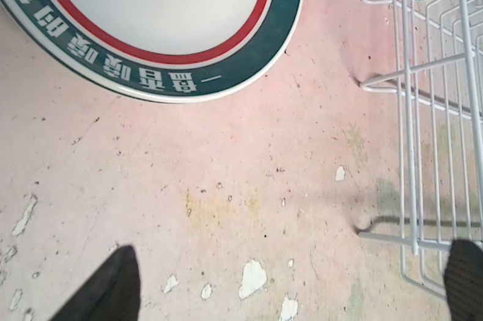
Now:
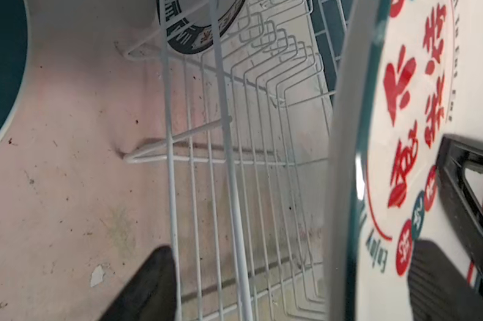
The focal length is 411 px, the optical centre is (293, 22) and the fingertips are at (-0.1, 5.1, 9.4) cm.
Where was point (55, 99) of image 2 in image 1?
[312, 25]
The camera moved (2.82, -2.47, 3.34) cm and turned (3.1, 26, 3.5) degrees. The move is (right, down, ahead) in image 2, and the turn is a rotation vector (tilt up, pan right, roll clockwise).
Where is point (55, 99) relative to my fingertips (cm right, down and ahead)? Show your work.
Match in image 1: (312, 25)
Lens distortion: small
Without the rotation = (312, 25) rotated by (-3.1, -26, -3.5) degrees = (116, 54)
Disparity in x = 116 - 55 = 61 px
Pixels from centre = 116 - 293 = -177 px
Depth = (focal length × move right - pixels from centre × move ahead) / disparity = (411 × 2.82 - (-177) × 3.34) / 61 = (1159.02 - (-591.18)) / 61 = 1750.2 / 61 = 28.7 cm
Right of the camera ≈ -16.5 cm
Down from the camera ≈ 4.9 cm
Offset = (right, down, depth) - fingertips = (-16.5, 4.9, 28.7) - (-0.1, 5.1, 9.4) = (-16.4, -0.2, 19.3) cm
If I closed now, would that point be between the fingertips? no
